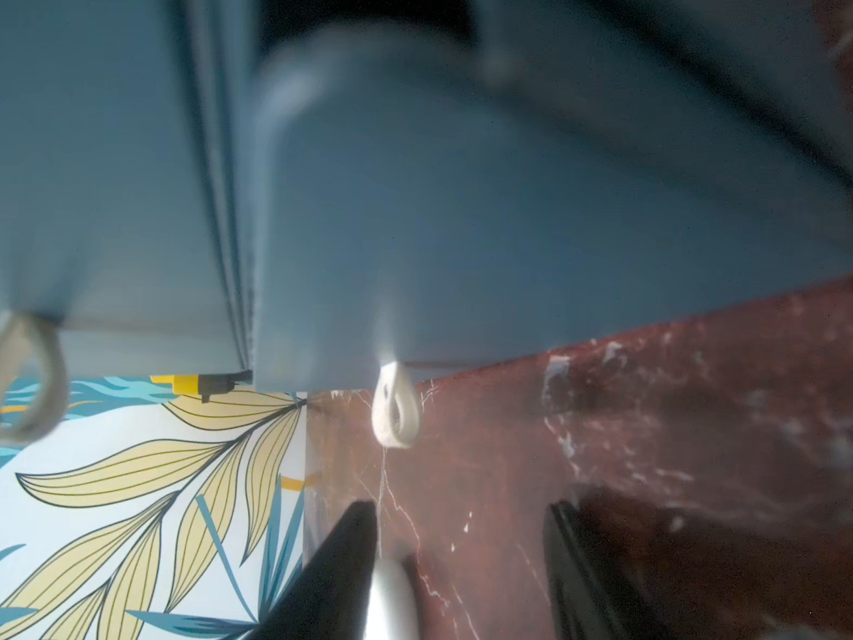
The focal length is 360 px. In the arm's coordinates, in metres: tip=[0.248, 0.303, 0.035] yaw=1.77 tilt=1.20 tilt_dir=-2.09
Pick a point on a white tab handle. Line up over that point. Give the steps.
White tab handle: pixel (394, 411)
Going straight down, the gripper lands at: (537, 505)
Gap right in the picture ≈ -0.005 m
Gap up in the picture ≈ 0.026 m
Picture right, in the arm's axes = (cos(yaw), sin(yaw)) = (cos(1.77), sin(1.77)) = (-0.198, 0.980)
Picture up, in the arm's axes = (-sin(yaw), cos(yaw)) = (-0.980, -0.198)
Move = gap right · picture right + gap up · picture up = -0.005 · (-0.198, 0.980) + 0.026 · (-0.980, -0.198) = (-0.024, -0.010) m
Target = tip + move = (0.248, 0.303) + (-0.024, -0.010) = (0.224, 0.293) m
Length of the move = √((-0.024)² + (-0.010)²) = 0.026 m
Lined up already (within 0.02 m)? 0.026 ≥ 0.02, so no
